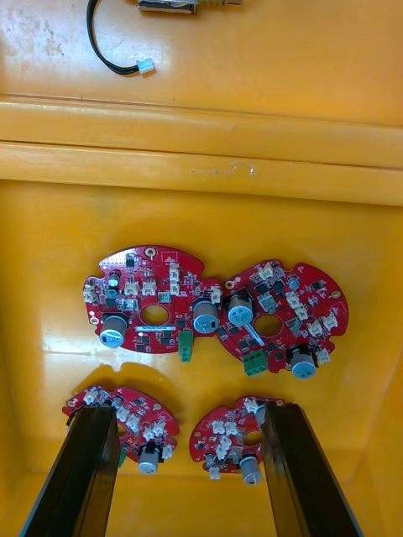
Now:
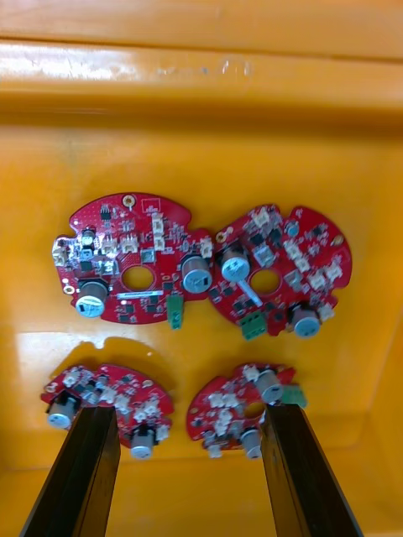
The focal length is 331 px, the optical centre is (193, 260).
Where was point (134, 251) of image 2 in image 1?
[152, 294]
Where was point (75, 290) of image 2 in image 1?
[100, 321]
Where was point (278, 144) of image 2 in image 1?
[284, 208]
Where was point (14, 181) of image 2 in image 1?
[56, 228]
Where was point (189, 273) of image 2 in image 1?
[198, 317]
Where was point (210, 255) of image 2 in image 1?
[218, 301]
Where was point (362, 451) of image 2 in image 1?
[356, 488]
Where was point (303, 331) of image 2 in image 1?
[300, 373]
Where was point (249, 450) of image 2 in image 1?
[247, 475]
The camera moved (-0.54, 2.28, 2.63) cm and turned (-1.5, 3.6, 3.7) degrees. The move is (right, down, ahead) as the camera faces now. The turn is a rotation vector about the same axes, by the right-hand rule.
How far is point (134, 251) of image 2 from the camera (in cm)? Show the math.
Same point in image 1: (152, 294)
Lens distortion: small
With the camera's turn undone = (152, 294) rotated by (1.5, -3.6, -3.7) degrees = (133, 289)
Shift in y = 289 - 251 = 38 px
Pixels from centre = 289 - 260 = 29 px
Depth = (focal length * move down - pixels from centre * move ahead) / shift = (331 * 2.28 - 29 * 2.63) / 38 = (754.68 - 76.27) / 38 = 678.41 / 38 = 17.9 cm
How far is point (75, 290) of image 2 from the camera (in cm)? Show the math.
Same point in image 1: (100, 321)
Lens distortion: small
With the camera's turn undone = (100, 321) rotated by (1.5, -3.6, -3.7) degrees = (82, 320)
Shift in y = 320 - 290 = 30 px
Pixels from centre = 320 - 260 = 60 px
Depth = (focal length * move down - pixels from centre * move ahead) / shift = (331 * 2.28 - 60 * 2.63) / 30 = (754.68 - 157.8) / 30 = 596.88 / 30 = 19.9 cm
